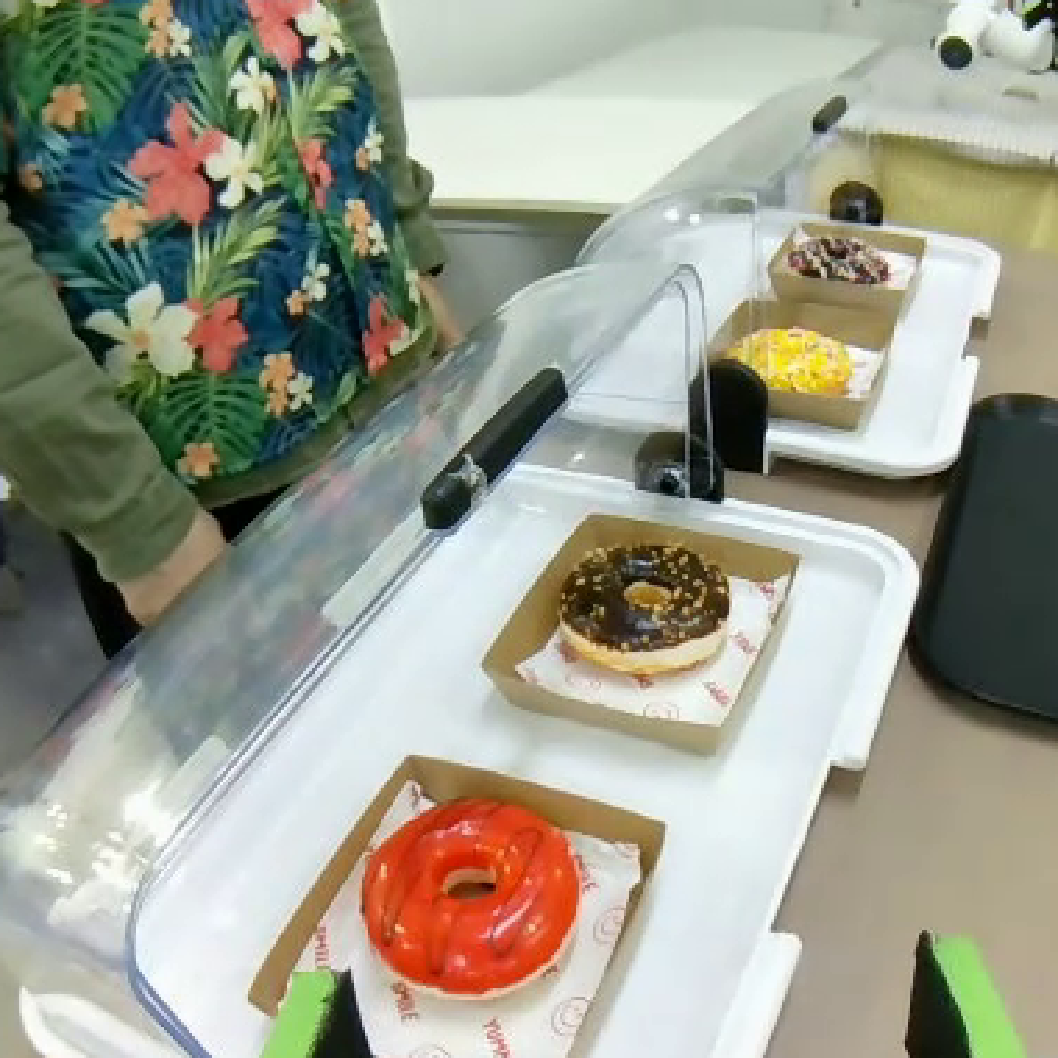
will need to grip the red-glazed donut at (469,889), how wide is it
93 mm
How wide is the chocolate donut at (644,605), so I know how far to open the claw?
91 mm
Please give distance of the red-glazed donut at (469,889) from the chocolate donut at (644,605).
199 mm
